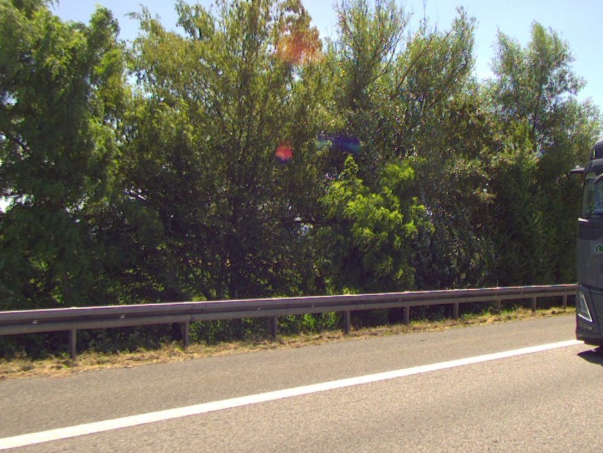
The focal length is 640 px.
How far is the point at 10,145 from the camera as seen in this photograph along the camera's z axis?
38.4 feet

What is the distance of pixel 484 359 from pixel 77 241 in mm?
7495

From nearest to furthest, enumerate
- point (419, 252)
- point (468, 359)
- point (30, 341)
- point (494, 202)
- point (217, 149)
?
1. point (468, 359)
2. point (30, 341)
3. point (217, 149)
4. point (419, 252)
5. point (494, 202)

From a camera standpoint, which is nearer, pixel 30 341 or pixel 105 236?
pixel 30 341

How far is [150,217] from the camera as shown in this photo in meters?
13.1

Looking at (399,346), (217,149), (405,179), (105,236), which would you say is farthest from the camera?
(405,179)

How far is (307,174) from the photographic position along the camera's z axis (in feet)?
54.0

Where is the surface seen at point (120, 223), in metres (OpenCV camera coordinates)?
(-3.84, -0.07, 13.36)

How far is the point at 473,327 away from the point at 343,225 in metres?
4.20

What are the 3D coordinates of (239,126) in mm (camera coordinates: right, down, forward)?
(-1463, -2257, 15133)

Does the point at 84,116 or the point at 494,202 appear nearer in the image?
the point at 84,116

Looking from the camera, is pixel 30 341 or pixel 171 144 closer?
pixel 30 341

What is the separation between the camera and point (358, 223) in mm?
16448

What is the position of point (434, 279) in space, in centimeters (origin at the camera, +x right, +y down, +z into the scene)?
(416, 164, 2028)

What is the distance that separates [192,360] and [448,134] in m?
16.8

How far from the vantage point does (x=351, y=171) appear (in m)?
16.9

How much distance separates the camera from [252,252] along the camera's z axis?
1516 centimetres

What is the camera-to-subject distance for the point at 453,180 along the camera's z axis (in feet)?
73.1

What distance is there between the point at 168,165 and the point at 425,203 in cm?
861

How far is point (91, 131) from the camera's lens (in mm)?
11812

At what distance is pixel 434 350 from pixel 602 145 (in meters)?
4.42

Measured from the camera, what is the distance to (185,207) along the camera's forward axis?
13590 millimetres

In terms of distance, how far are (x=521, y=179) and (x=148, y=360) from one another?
18723 mm
